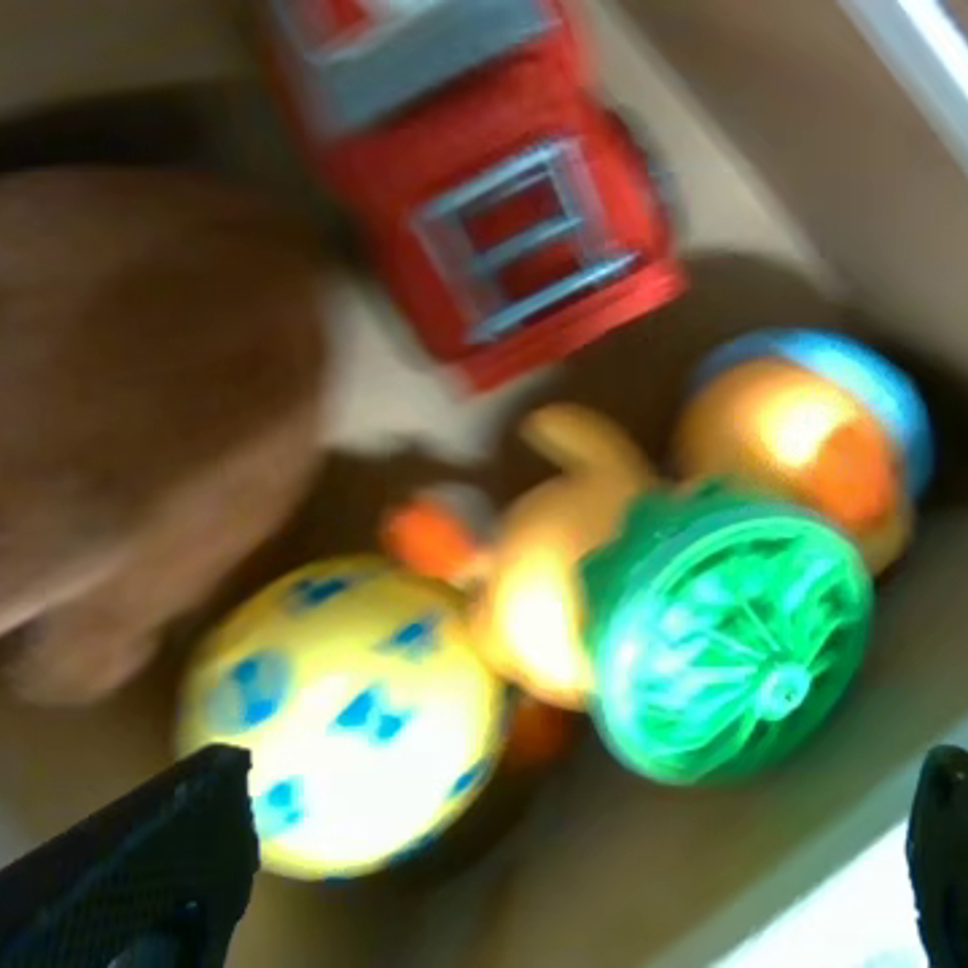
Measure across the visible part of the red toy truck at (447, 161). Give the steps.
Actual size ~ 4.9 cm
Edge pixels: (353, 211), (589, 88)
Apparent size = sqrt((589 - 353)**2 + (211 - 88)**2) = 266 px
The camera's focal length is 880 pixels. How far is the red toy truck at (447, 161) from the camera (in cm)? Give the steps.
Depth = focal length * actual size / apparent size = 880 * 4.9 / 266 = 16.2 cm
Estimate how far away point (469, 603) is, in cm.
18.8
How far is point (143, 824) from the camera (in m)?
0.074
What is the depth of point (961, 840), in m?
0.083
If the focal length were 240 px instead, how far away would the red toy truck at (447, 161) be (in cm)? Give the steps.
Depth = focal length * actual size / apparent size = 240 * 4.9 / 266 = 4.4 cm
